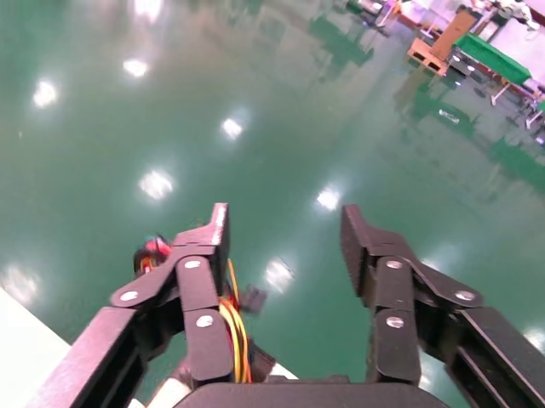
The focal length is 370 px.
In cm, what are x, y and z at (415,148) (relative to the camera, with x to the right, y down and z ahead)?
(119.2, -46.7, 314.7)

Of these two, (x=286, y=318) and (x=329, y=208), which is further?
(x=329, y=208)

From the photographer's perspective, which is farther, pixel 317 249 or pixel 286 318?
pixel 317 249

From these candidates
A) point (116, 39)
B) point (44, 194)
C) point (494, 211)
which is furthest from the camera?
point (494, 211)

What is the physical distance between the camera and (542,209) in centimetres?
350.0

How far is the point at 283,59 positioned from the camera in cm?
313.6

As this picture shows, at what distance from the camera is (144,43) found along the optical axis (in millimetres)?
2396

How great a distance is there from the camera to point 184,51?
8.349 feet

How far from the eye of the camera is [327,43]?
12.691ft

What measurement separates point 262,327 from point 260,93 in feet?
5.64

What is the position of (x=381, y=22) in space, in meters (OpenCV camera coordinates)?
(1.565, -2.610, 5.376)

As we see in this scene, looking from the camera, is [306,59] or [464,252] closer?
[464,252]

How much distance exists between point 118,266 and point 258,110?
57.64 inches

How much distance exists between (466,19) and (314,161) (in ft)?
14.04

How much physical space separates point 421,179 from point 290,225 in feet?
4.72

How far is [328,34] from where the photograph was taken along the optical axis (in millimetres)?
4048

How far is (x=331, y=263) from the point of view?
6.018 feet

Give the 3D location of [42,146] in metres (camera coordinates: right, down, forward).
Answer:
(-0.981, -0.245, 1.545)

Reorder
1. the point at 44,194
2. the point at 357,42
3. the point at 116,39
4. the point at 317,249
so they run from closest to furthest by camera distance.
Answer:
the point at 44,194 → the point at 317,249 → the point at 116,39 → the point at 357,42

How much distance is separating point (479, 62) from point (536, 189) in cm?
268.3

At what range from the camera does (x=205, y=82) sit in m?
2.40

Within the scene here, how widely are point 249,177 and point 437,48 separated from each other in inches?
183.64

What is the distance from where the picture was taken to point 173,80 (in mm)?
2266
